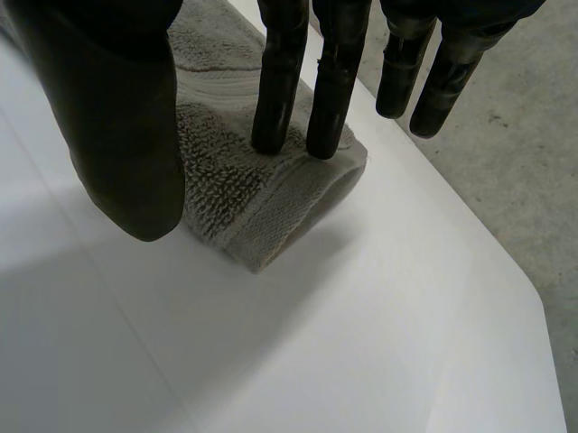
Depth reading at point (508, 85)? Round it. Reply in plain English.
The depth is 49 cm.
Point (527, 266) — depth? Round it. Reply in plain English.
Its depth is about 53 cm.
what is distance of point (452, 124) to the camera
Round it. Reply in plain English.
Point (452, 124) sits about 54 cm away.
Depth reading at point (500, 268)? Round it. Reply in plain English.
Roughly 46 cm.
